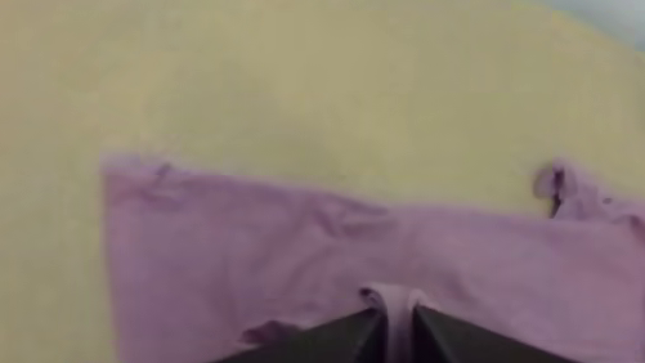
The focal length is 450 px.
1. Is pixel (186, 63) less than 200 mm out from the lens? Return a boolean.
False
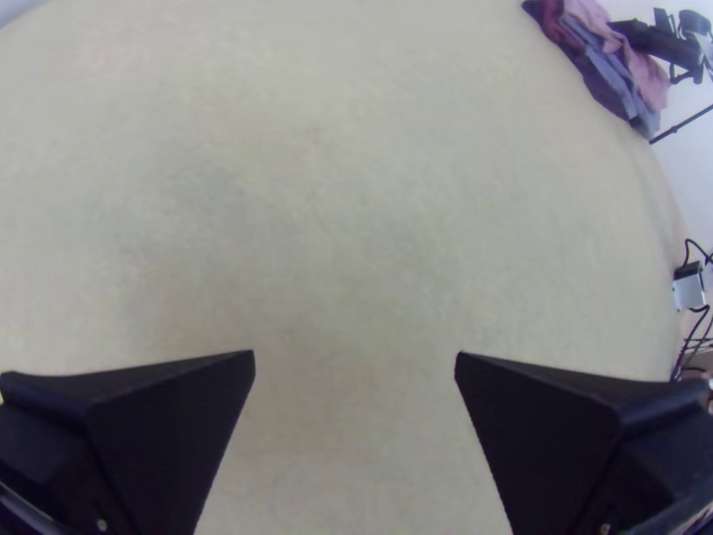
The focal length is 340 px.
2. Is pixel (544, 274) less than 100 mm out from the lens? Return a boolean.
False
